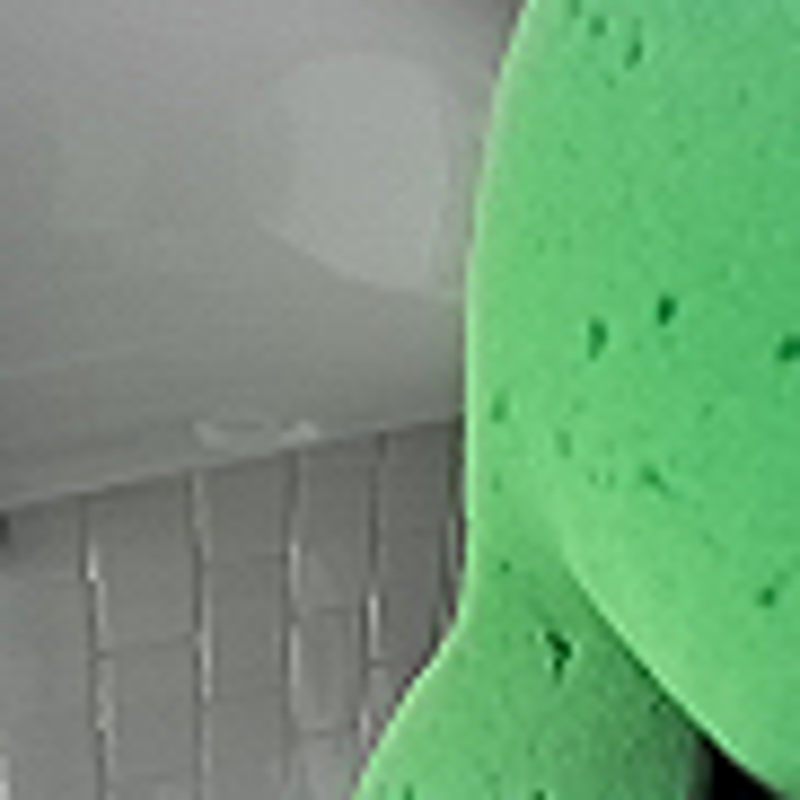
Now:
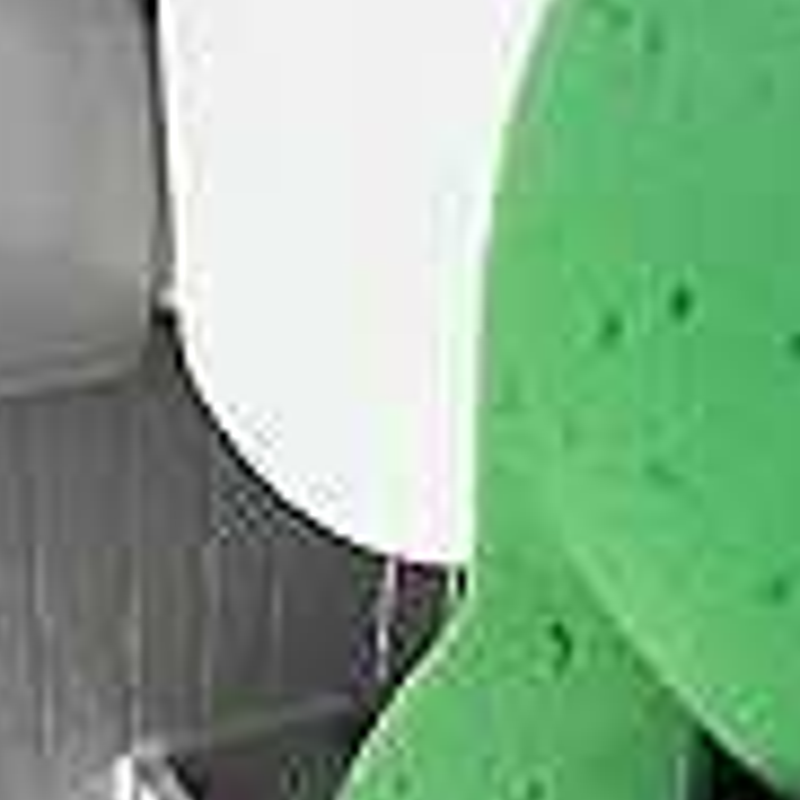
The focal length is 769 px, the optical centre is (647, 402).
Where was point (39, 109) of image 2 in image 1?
[445, 157]
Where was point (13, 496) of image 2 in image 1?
[362, 513]
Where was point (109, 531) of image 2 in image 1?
[434, 549]
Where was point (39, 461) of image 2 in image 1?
[386, 481]
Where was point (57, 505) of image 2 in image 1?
[395, 523]
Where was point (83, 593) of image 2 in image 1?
[407, 605]
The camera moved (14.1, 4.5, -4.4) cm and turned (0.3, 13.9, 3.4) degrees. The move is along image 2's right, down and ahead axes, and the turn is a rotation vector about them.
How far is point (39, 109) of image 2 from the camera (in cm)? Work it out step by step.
In image 1: (445, 157)
Lens distortion: small
Without the rotation = (445, 157) rotated by (-0.3, -13.9, -3.4) degrees = (212, 156)
Parallax in x = 212 - 39 = 173 px
Pixels from centre = 212 - 647 = -435 px
Depth = (focal length · move right - pixels from centre · move ahead) / parallax = (769 · 14.1 - (-435) · (-4.4)) / 173 = (10842.9 - 1914) / 173 = 8928.9 / 173 = 51.6 cm
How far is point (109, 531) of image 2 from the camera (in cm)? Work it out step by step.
In image 1: (434, 549)
Lens distortion: small
Without the rotation = (434, 549) rotated by (-0.3, -13.9, -3.4) degrees = (224, 588)
Parallax in x = 224 - 109 = 115 px
Pixels from centre = 224 - 647 = -423 px
Depth = (focal length · move right - pixels from centre · move ahead) / parallax = (769 · 14.1 - (-423) · (-4.4)) / 115 = (10842.9 - 1861.2) / 115 = 8981.7 / 115 = 78.1 cm
